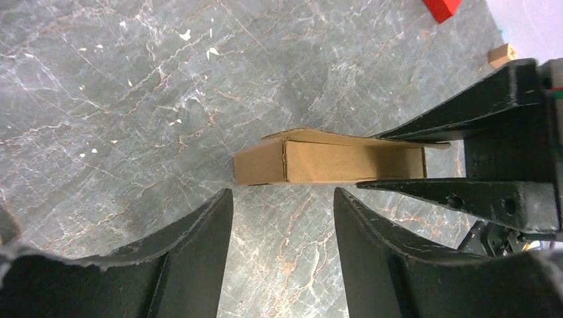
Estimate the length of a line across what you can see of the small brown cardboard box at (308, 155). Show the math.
Real span ≈ 15.1 cm
Endpoints: (234, 157), (423, 153)
Apparent span = √((423 - 234)² + (157 - 153)²) = 189 px
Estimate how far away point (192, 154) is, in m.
0.224
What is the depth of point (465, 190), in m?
0.153
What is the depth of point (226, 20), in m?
0.261
